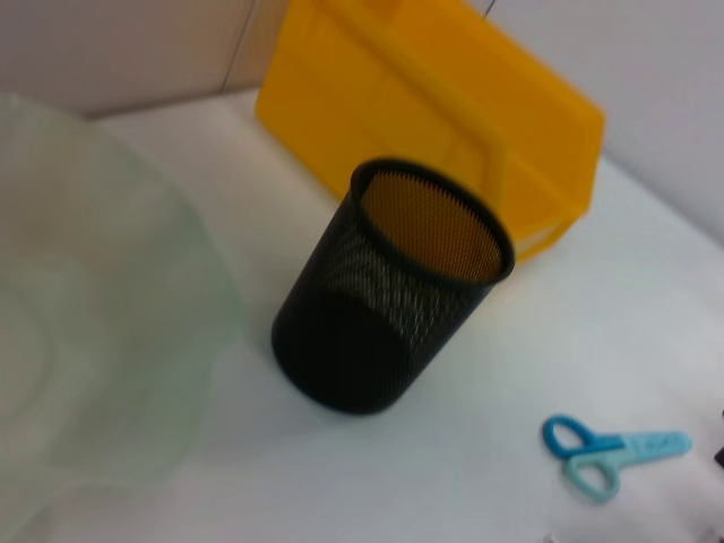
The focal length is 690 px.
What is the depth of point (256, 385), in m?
0.334
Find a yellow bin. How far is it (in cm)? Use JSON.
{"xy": [415, 79], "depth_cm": 39.9}
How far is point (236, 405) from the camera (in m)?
0.321
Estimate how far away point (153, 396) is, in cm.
26.1
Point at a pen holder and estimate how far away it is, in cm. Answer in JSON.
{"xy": [433, 277], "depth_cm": 28.1}
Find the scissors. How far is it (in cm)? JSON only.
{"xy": [609, 453], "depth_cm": 40.6}
